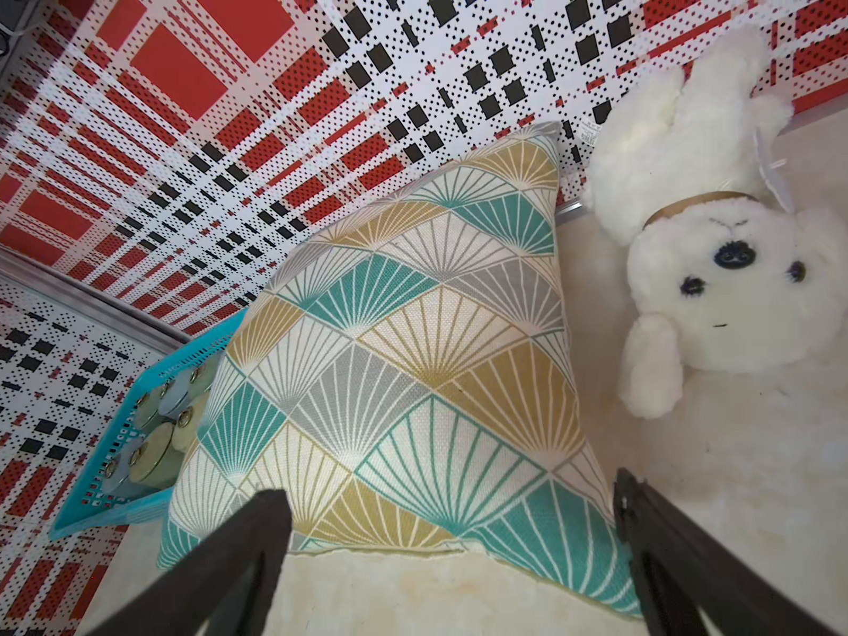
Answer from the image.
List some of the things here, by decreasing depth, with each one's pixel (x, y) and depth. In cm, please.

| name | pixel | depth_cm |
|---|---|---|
| blue plastic basket | [86, 506] | 54.3 |
| round beige container | [156, 464] | 49.5 |
| round beige container | [186, 425] | 48.1 |
| geometric patterned cushion | [404, 374] | 22.7 |

